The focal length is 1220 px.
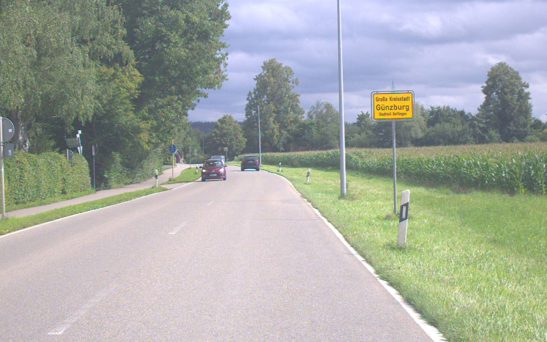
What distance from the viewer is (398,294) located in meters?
13.2

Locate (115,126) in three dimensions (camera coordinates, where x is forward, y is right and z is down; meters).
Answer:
(79.94, -10.37, -2.90)

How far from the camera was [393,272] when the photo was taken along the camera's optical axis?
15027 mm

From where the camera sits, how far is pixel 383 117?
2774cm

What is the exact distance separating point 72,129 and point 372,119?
54542 millimetres

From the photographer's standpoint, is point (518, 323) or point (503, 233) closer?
point (518, 323)

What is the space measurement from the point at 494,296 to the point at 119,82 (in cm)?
5909

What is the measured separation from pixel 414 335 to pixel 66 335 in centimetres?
289

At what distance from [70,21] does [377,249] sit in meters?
36.4

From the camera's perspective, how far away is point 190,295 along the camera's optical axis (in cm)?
1284

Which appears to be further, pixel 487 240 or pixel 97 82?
pixel 97 82

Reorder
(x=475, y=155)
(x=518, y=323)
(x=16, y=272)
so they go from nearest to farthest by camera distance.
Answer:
(x=518, y=323) → (x=16, y=272) → (x=475, y=155)

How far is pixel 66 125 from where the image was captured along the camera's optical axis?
7013 centimetres

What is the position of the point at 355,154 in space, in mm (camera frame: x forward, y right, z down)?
(39584, 2667, -520)

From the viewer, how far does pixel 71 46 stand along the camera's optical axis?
61.4 meters

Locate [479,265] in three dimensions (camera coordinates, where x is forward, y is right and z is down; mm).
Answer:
(16630, 2806, 1277)

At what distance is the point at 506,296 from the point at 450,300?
5.15 ft

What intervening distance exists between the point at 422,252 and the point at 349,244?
7.86 ft

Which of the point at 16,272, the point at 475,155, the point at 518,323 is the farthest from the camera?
the point at 475,155

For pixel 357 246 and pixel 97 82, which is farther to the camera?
pixel 97 82

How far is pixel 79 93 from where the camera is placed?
63.8 m

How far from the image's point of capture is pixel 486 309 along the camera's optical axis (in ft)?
37.5

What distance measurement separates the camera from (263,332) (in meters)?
10.3
